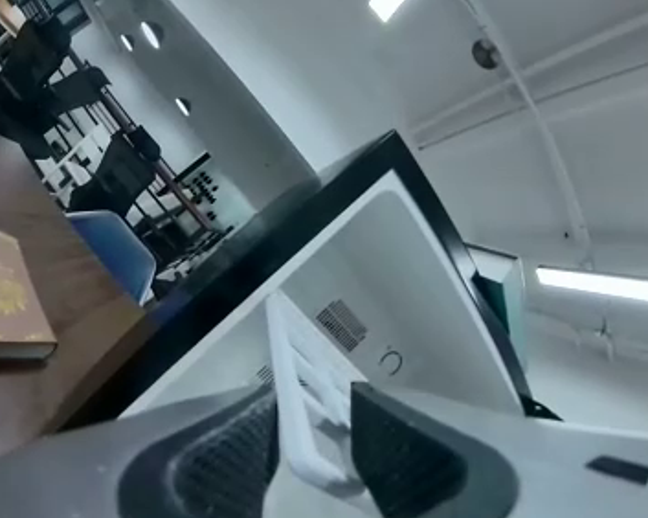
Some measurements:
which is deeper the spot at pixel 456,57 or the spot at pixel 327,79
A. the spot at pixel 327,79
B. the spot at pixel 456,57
A
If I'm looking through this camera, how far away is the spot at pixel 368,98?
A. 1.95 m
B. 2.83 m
B
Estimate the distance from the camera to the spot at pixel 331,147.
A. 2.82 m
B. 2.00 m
A
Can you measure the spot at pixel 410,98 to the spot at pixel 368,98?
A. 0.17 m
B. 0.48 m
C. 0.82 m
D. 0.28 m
B
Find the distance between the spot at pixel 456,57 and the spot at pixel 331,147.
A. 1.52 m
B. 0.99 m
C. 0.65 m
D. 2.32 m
A
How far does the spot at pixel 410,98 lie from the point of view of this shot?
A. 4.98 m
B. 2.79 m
B
